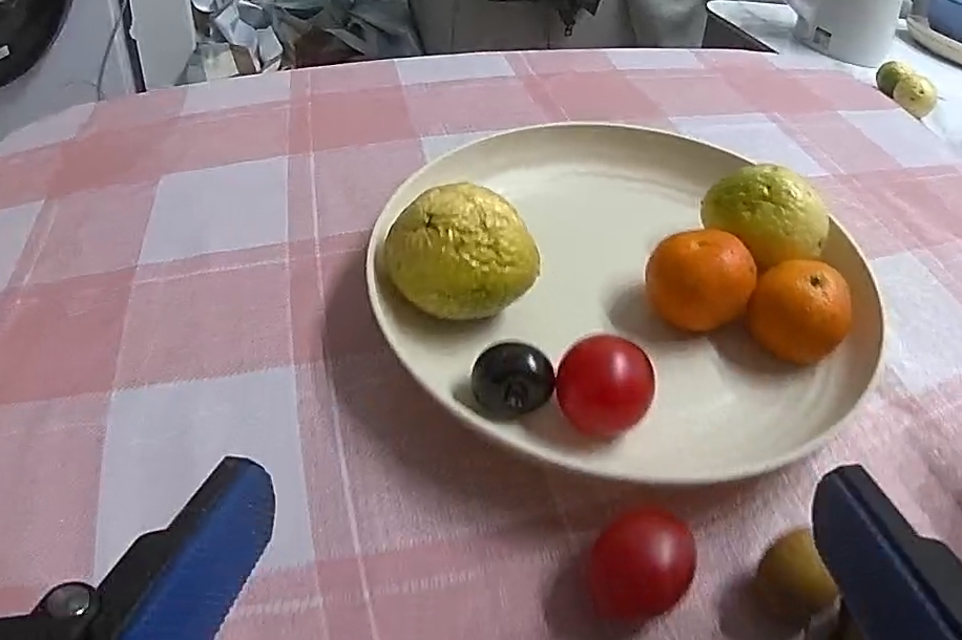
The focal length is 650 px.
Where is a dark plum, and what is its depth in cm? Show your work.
Pixel: (513, 381)
Edges: (469, 380), (555, 380)
Apparent span = 555 - 469 = 86 px
True span ≈ 3.1 cm
Distance = focal length * true span / apparent span = 650 * 3.1 / 86 = 23.4 cm
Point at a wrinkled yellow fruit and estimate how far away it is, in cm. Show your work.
Pixel: (462, 250)
Edges: (410, 305), (512, 203)
Apparent span = sqrt((512 - 410)^2 + (305 - 203)^2) = 144 px
True span ≈ 5.8 cm
Distance = focal length * true span / apparent span = 650 * 5.8 / 144 = 26.2 cm
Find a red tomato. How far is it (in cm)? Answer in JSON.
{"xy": [604, 383], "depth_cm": 22.5}
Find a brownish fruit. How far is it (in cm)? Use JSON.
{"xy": [796, 575], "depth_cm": 17.8}
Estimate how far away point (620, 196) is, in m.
0.360
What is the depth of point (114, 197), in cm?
34.1
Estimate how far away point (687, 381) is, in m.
0.264
